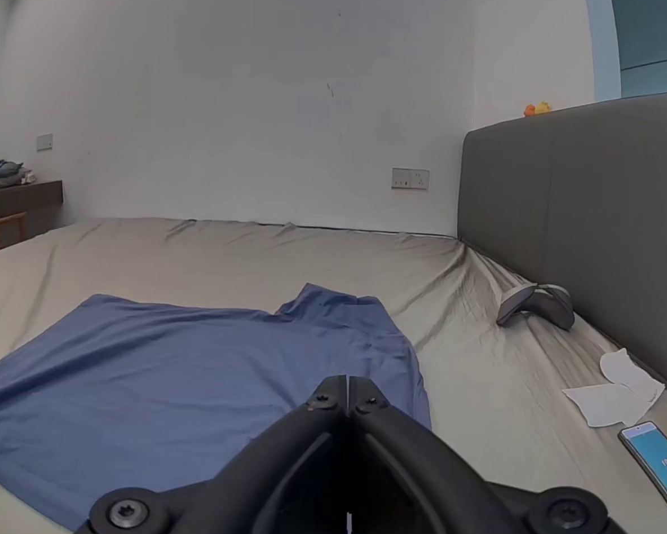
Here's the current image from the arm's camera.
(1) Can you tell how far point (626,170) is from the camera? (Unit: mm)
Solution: 416 mm.
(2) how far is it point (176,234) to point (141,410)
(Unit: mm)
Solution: I'd say 995 mm.
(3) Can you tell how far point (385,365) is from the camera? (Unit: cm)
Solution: 47.0 cm from the camera.
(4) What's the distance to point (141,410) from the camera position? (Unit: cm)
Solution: Maybe 34.0 cm.
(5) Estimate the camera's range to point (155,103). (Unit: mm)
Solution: Looks like 1301 mm.
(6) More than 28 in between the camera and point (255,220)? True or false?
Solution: True
